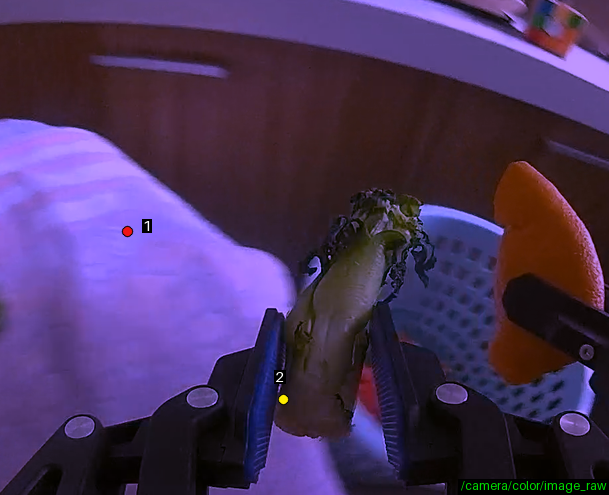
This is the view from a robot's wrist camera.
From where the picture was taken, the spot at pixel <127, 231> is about 24.2 centimeters away.
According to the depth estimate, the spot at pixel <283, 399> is 11.1 centimeters from the camera.
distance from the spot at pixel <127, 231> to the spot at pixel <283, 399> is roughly 17.7 centimeters
